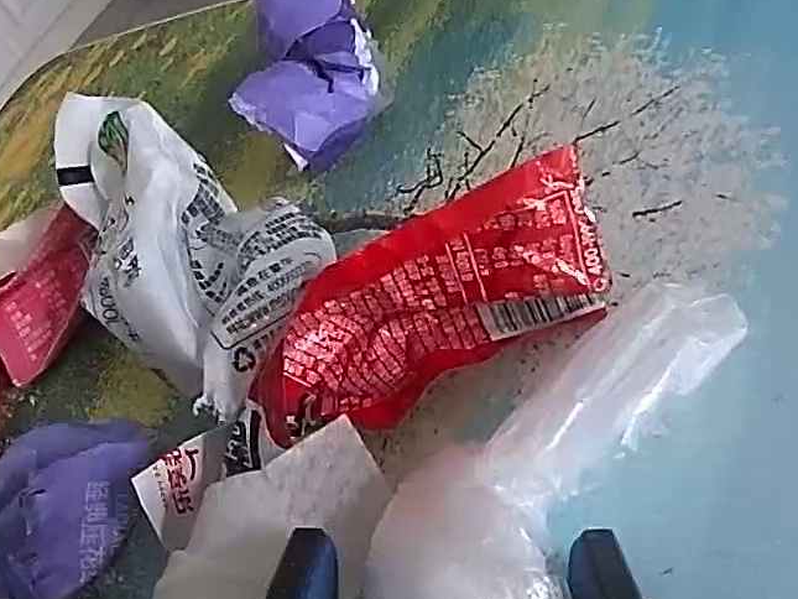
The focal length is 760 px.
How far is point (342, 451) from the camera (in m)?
0.14
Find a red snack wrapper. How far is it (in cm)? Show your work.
Position in the image: (509, 260)
Opposite edges: (256, 400), (593, 218)
Size in the image = sqrt((593 - 256)^2 + (400 - 218)^2) = 383 px
Real size ≈ 7.1 cm
Depth = focal length * real size / size in the image = 760 * 7.1 / 383 = 14.1 cm
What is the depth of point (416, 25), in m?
0.24
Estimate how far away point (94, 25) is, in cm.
184.1
